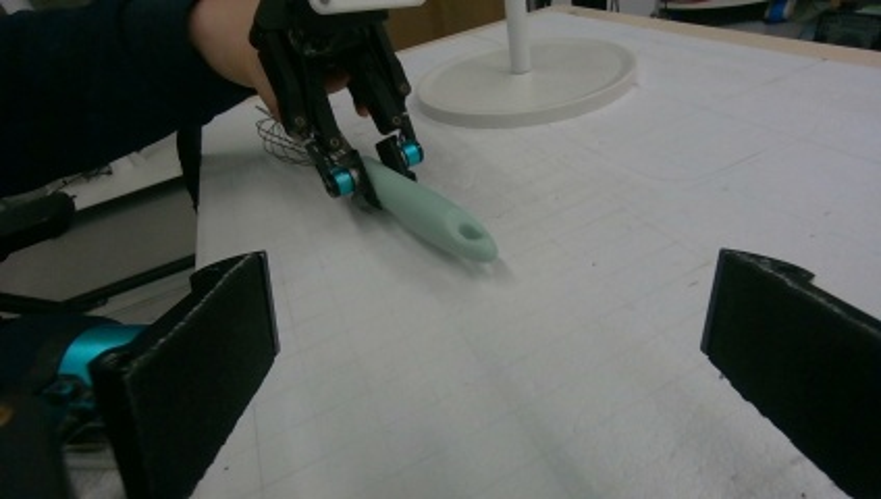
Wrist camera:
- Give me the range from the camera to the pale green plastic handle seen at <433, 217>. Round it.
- About 24 cm from the camera.
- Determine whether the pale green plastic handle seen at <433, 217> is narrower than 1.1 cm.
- Nope
